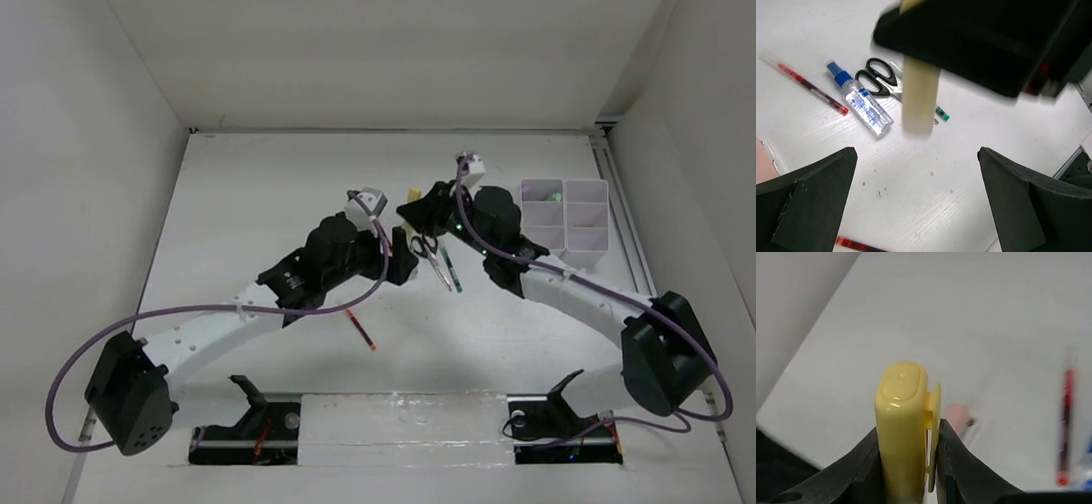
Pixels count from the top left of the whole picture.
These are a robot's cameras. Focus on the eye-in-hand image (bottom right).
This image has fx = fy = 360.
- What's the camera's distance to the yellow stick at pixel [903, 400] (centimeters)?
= 10.2
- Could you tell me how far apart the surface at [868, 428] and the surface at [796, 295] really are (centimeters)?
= 36.1
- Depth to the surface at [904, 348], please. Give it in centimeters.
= 51.4
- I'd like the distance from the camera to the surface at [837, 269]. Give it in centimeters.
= 74.0
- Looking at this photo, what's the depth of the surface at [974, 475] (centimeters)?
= 8.7
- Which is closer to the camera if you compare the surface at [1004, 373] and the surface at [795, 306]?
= surface at [1004, 373]
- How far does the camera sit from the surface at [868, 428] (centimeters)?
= 48.9
